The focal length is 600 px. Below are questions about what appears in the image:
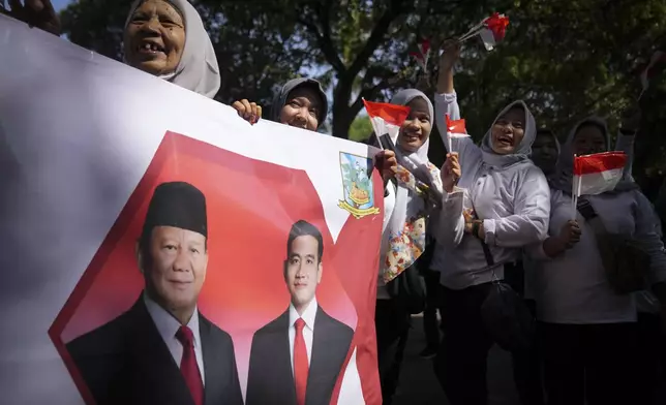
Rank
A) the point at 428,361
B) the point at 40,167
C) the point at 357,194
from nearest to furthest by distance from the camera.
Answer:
the point at 40,167 → the point at 357,194 → the point at 428,361

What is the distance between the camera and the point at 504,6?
23.3ft

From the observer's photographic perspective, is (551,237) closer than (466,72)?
Yes

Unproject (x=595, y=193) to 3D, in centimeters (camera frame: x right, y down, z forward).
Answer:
(114, -4, 261)

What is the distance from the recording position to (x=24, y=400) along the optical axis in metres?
1.35

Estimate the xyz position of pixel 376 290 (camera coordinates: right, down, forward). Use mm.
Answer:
(184, 371, 2531)

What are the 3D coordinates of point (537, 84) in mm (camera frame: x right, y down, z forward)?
(2975, -1725, 8789)

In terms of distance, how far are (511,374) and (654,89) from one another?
2243 mm

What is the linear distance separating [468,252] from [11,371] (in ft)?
5.92

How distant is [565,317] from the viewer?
2639mm

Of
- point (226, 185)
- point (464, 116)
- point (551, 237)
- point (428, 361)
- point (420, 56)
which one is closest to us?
point (226, 185)

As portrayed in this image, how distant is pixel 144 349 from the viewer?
5.00 ft

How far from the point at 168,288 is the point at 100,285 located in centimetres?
18

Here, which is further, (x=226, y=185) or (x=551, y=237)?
(x=551, y=237)

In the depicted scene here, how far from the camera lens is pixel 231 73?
27.1ft

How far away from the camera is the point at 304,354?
6.25 feet

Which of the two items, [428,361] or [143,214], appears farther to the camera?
[428,361]

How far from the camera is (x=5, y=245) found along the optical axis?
4.42ft

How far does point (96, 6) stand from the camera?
298 inches

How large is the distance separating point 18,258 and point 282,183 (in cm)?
84

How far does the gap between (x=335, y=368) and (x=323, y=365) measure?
66 mm

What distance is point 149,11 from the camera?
190cm

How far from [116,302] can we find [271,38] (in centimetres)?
826
